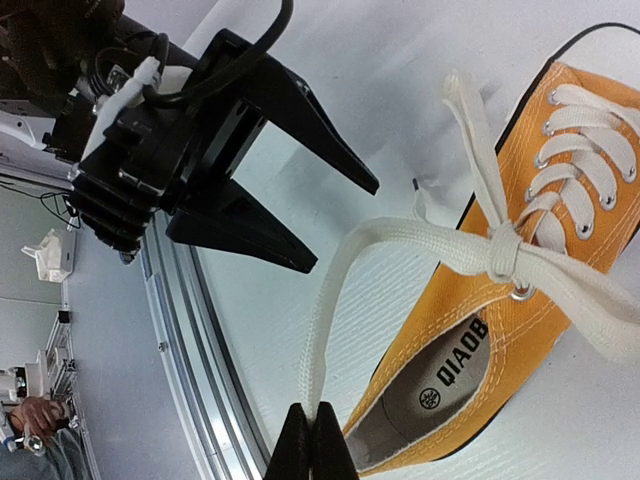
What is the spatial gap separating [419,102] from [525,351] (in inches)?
6.63

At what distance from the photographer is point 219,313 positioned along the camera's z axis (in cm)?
30.4

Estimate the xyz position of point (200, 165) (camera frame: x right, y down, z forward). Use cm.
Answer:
(-5.4, -3.6, 15.6)

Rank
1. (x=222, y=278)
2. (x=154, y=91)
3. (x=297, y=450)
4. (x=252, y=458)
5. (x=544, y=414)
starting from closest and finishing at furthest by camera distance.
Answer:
(x=297, y=450)
(x=154, y=91)
(x=544, y=414)
(x=252, y=458)
(x=222, y=278)

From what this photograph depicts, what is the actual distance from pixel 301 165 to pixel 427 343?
0.579ft

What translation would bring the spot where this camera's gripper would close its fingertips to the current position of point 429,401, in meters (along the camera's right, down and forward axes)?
(0.055, 0.028, 0.058)

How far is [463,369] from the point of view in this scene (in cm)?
14.9

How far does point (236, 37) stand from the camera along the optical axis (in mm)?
132

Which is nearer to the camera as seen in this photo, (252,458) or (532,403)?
(532,403)

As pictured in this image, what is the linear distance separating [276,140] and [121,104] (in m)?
0.21

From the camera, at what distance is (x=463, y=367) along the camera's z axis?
14.9 centimetres

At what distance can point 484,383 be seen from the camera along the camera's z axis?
0.347ft

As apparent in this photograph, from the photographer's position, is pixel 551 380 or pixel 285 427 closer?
pixel 285 427

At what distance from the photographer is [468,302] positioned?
12.0cm

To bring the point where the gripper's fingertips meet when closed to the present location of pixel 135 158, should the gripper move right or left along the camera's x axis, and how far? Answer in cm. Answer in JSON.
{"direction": "left", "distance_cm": 4.7}

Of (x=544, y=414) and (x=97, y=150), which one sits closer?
(x=97, y=150)

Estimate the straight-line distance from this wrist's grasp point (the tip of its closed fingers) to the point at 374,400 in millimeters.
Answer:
48

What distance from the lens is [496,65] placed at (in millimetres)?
176

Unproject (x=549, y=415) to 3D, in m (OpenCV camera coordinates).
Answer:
(0.121, 0.089, 0.132)

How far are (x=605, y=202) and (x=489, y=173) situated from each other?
0.161 feet

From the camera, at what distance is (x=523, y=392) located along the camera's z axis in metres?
0.14

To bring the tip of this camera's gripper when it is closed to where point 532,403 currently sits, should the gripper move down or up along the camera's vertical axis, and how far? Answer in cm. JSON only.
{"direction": "down", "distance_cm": 3.3}

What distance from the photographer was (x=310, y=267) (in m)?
0.19

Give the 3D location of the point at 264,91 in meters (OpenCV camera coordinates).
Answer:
(-0.020, -0.063, 0.136)

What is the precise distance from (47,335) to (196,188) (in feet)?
5.91

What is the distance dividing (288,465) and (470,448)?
0.15 meters

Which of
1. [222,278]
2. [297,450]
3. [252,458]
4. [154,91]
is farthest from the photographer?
[222,278]
